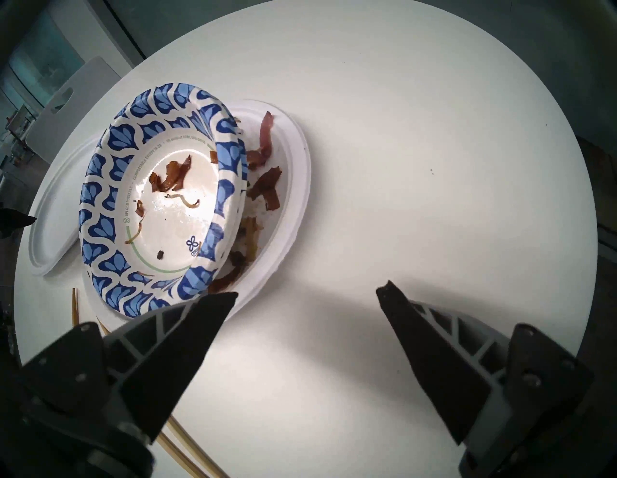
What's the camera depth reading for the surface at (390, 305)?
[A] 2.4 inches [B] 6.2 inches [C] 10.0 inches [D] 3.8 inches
D
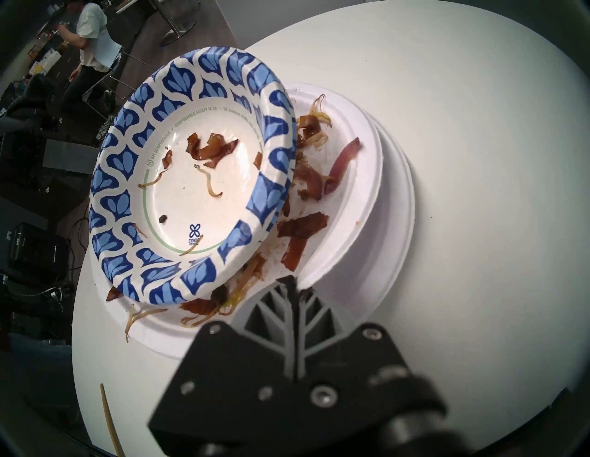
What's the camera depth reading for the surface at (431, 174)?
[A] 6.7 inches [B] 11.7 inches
A
